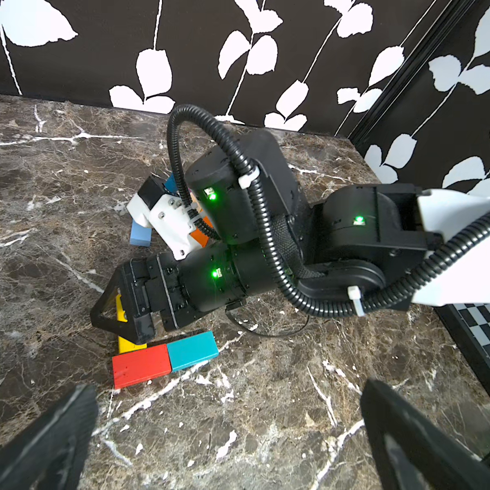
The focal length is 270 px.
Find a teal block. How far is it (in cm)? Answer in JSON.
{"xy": [194, 349], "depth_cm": 32.9}
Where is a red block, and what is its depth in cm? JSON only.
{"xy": [137, 366], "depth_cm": 29.9}
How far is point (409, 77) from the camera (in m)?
0.762
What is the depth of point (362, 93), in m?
0.791
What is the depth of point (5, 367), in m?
0.273
